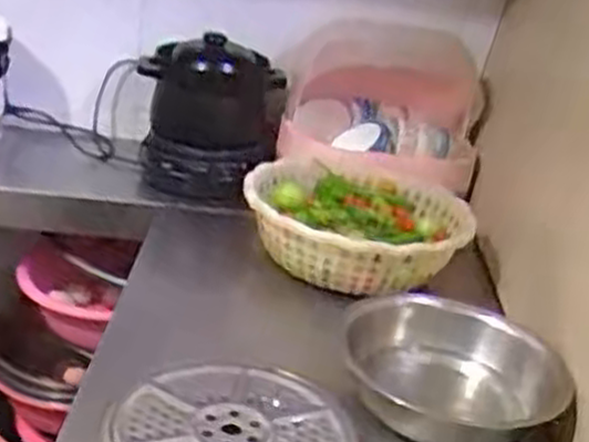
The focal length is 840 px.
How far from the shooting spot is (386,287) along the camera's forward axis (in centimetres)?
116.2

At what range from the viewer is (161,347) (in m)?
1.448

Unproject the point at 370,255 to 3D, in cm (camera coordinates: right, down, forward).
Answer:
(10.0, 4.5, 111.1)

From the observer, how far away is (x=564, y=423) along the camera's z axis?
84.4cm

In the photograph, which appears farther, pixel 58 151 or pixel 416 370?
pixel 58 151

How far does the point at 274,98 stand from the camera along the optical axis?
4.820 feet

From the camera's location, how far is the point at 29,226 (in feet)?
4.730

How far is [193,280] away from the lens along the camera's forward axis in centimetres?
141.8

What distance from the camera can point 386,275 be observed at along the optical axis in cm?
114.6

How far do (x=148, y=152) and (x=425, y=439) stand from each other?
0.862 metres

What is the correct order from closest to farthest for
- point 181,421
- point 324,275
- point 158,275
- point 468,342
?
point 181,421
point 468,342
point 324,275
point 158,275

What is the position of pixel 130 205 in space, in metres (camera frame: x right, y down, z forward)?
(-0.269, -0.025, 1.383)

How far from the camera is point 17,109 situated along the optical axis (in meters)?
1.590

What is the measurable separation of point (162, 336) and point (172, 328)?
2.6 centimetres

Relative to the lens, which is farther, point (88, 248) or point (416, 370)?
point (88, 248)

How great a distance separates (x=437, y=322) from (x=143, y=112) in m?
0.779

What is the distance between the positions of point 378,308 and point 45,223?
2.162 feet

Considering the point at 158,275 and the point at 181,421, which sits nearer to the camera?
the point at 181,421

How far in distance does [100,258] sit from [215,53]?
40.5 cm

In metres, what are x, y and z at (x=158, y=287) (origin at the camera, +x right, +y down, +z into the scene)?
(-0.230, 0.113, 1.425)

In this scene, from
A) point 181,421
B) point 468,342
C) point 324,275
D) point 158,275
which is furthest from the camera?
point 158,275

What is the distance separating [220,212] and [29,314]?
15.91 inches

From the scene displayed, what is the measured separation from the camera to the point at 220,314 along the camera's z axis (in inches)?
55.84
